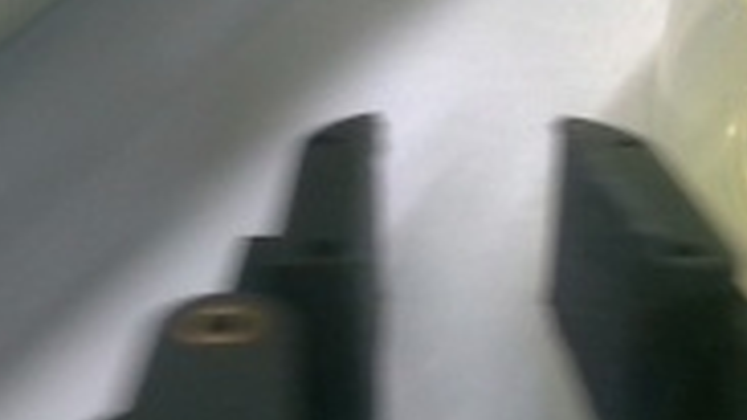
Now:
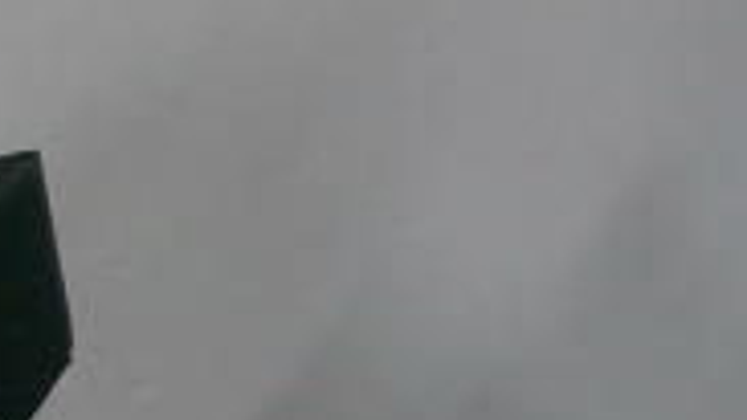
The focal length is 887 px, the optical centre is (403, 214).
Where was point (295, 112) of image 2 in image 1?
out of view
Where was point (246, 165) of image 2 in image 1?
out of view
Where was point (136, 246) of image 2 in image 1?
out of view
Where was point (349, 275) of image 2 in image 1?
out of view
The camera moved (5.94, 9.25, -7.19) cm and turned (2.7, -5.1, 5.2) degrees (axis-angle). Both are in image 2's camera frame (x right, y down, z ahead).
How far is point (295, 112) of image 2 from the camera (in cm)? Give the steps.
Match in image 1: out of view, so can't triangulate
Depth by eye: about 16.0 cm
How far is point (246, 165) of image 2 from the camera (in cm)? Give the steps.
Match in image 1: out of view, so can't triangulate
Depth by eye: about 15.5 cm
